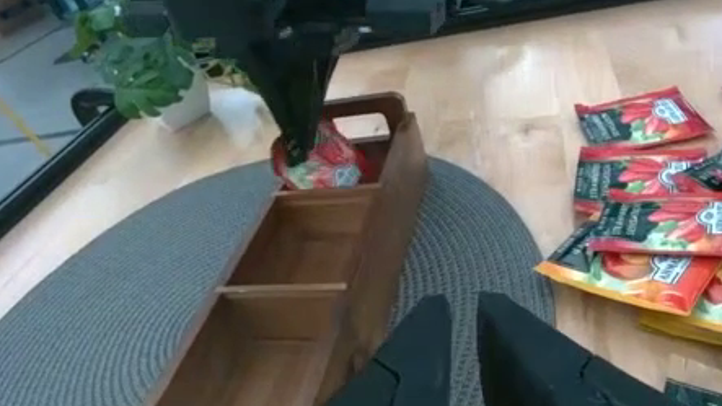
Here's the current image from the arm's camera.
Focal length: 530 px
For the spot at pixel [33, 207] versus the spot at pixel [83, 367], closer to the camera is the spot at pixel [83, 367].
In the depth comparison of the spot at pixel [561, 79] and the spot at pixel [647, 150], the closer one is the spot at pixel [647, 150].
From the camera, the spot at pixel [491, 13] is more distant than the spot at pixel [378, 253] by 29.0 cm.
Relative to the camera, the spot at pixel [243, 385] sits at a depth of 26.6 cm.
Between the spot at pixel [83, 367] and the spot at pixel [561, 79], the distance is 40.8 cm.
The direct distance between the spot at pixel [33, 207] and the spot at pixel [243, 385] works out to 37.4 cm.
